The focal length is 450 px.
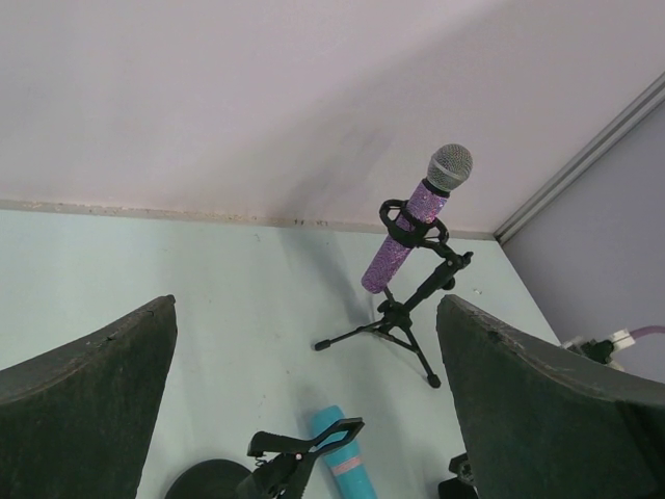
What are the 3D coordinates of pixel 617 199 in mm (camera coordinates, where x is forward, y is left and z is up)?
(852, -529, 94)

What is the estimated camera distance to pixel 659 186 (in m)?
0.797

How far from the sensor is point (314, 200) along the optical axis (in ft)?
2.467

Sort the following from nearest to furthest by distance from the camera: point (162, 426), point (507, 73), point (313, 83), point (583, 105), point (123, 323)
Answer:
point (123, 323), point (162, 426), point (313, 83), point (507, 73), point (583, 105)

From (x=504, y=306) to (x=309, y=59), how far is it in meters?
0.591

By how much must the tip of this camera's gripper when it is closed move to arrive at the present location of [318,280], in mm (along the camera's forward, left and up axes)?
(550, 14, -29)

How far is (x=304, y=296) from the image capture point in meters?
0.666

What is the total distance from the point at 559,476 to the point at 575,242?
3.127 feet

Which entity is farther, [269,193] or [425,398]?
[269,193]

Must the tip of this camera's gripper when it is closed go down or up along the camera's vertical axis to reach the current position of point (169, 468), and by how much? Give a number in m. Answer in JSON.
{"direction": "down", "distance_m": 0.204}

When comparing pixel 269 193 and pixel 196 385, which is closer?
pixel 196 385

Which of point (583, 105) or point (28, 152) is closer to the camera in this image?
point (28, 152)

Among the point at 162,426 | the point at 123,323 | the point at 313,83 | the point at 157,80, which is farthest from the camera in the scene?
the point at 313,83

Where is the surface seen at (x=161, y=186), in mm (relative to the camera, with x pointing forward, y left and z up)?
(623, 243, 89)

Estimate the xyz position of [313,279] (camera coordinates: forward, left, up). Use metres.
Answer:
(0.695, 0.031, -0.046)

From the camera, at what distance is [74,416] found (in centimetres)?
8.2

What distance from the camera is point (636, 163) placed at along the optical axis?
32.51 inches

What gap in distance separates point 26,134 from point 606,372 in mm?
597

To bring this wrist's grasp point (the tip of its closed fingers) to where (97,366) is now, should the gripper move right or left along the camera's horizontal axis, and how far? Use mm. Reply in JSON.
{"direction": "left", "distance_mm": 40}

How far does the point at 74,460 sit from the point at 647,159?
0.969 meters

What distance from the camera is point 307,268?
0.704 m

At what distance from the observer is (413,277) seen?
0.805 m

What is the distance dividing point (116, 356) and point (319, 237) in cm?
66.2

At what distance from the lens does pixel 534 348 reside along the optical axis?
99mm

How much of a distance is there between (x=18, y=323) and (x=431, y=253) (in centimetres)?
67.6

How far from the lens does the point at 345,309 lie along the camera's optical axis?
68.5 cm

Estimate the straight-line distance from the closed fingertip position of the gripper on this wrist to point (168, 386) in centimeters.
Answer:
41.2
